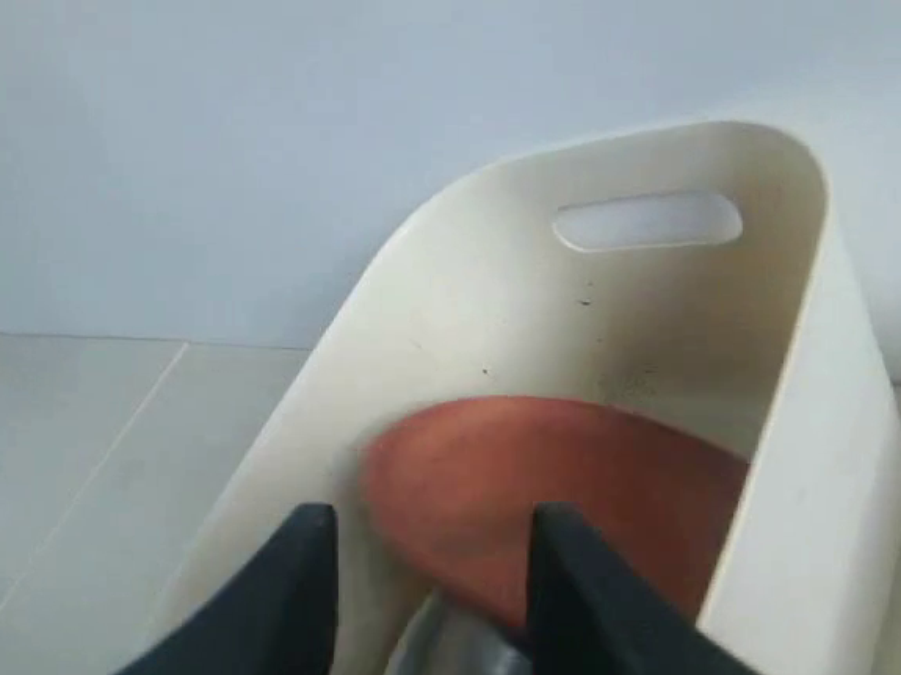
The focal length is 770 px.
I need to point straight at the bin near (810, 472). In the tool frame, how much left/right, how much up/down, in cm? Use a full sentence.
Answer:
It's 9.5 cm right and 2.4 cm down in the gripper's frame.
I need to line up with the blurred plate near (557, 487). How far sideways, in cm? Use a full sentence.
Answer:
Seen from the wrist camera, the blurred plate near (557, 487) is offset from the fingertips by 4.7 cm right.
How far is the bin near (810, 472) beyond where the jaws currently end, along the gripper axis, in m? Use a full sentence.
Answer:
Ignoring sideways offset, the bin near (810, 472) is ahead of the fingertips along the gripper's pointing direction by 0.066 m.
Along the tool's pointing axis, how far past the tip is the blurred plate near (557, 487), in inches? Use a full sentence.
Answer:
Moving straight along its axis, the tool tip reaches the level of the blurred plate near (557, 487) after 5.3 in.
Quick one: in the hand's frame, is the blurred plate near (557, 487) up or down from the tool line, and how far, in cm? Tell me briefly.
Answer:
The gripper should go 6.9 cm down.
